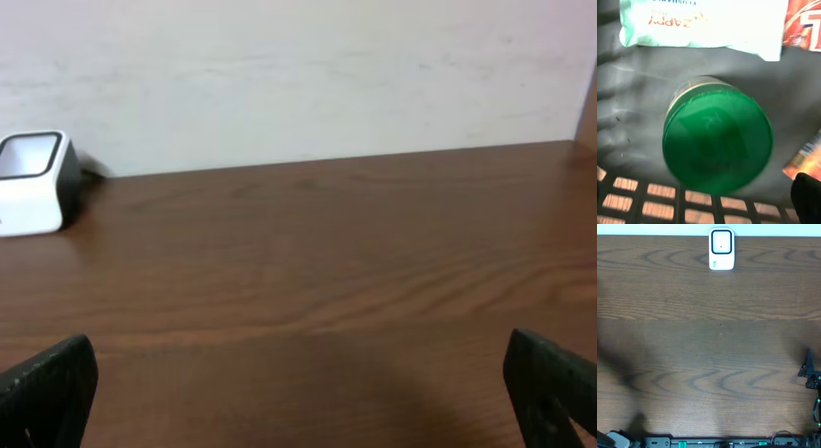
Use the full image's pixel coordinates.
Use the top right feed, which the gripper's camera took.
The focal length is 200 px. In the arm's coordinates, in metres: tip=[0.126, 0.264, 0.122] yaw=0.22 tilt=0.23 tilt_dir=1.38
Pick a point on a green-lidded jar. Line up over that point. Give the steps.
Green-lidded jar: pixel (717, 140)
Where the gripper would land: (688, 162)
Offset right in the image ≈ 0.016 m
Offset up in the image ≈ 0.014 m
Image right, in the arm's axes = (cos(yaw), sin(yaw)) = (cos(0.22), sin(0.22)) = (0.976, 0.218)
Image up, in the arm's axes = (-sin(yaw), cos(yaw)) = (-0.218, 0.976)
Move = offset right × image right + offset up × image up = 0.016 × (0.976, 0.218) + 0.014 × (-0.218, 0.976) = (0.013, 0.017) m
New position = tip + move = (0.126, 0.264) + (0.013, 0.017) = (0.139, 0.281) m
Distance to move = √(0.013² + 0.017²) = 0.021 m
Lined up before moving (within 0.02 m)? 0.021 ≥ 0.02, so no
